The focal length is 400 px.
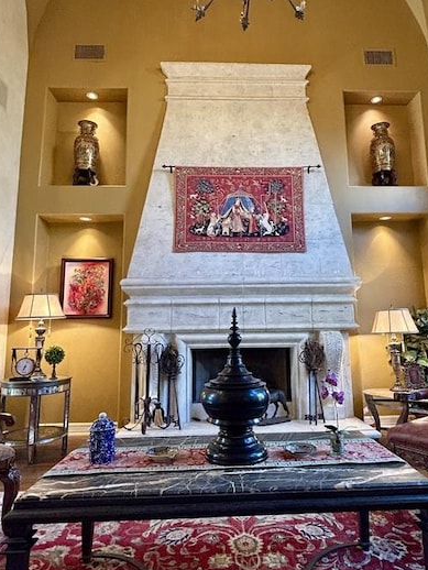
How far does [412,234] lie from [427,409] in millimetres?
2348

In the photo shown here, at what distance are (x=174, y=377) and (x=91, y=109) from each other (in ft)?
11.9

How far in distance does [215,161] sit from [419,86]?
2836mm

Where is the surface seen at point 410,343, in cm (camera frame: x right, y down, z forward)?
(214, 63, 427)

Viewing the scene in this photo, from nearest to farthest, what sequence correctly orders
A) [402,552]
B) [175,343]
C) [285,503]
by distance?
[285,503], [402,552], [175,343]

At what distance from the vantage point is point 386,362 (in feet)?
15.2

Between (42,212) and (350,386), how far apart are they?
3.99 m

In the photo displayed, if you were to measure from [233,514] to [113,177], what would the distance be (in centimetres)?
462

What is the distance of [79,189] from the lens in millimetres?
4768

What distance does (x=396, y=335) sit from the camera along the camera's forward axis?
4534mm

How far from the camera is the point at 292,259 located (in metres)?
4.40

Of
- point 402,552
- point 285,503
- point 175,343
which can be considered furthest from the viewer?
point 175,343

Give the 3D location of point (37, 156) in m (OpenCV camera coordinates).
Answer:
(-2.08, -1.53, 4.82)

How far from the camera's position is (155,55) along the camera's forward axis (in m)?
4.94

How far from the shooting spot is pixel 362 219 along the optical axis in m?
4.96

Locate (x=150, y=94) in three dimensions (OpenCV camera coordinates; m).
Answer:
(-0.77, -2.34, 4.89)

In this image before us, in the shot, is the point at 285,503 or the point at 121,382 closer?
the point at 285,503

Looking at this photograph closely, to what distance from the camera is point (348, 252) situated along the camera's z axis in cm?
458

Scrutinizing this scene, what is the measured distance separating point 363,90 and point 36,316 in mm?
4647

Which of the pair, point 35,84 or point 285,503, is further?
point 35,84

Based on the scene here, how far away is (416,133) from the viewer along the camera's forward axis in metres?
5.05

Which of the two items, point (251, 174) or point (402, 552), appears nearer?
point (402, 552)

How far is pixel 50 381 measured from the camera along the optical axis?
155 inches
